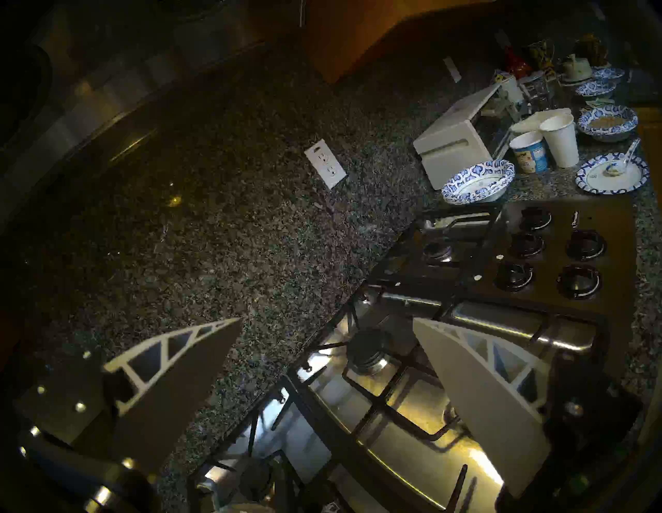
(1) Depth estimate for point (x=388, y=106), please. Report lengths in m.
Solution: About 0.741m.
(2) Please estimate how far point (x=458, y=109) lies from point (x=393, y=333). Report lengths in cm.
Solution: About 77.2cm.
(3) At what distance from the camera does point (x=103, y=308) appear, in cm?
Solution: About 40.7cm.
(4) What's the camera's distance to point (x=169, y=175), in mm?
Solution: About 461mm.
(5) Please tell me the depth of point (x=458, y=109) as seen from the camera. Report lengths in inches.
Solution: About 30.3in.
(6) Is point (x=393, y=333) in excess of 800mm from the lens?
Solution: No.
